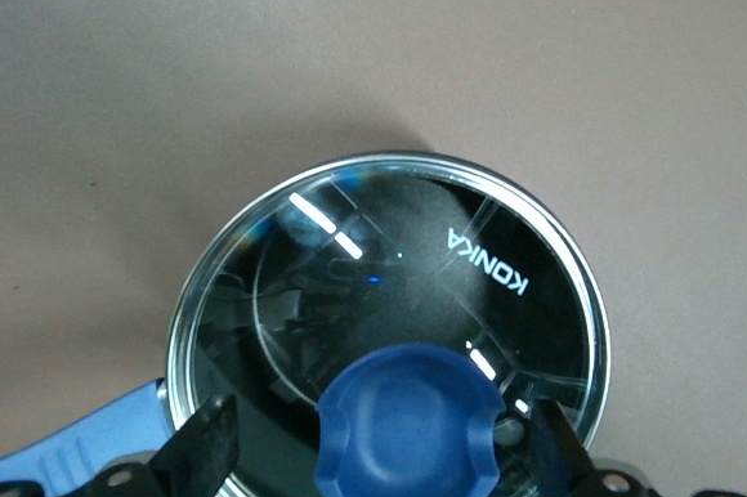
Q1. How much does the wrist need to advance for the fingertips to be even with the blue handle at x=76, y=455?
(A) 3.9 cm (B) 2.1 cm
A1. (B) 2.1 cm

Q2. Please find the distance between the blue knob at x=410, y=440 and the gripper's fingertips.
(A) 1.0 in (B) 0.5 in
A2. (B) 0.5 in

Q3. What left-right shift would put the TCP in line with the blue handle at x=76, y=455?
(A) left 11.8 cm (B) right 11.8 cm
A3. (A) left 11.8 cm

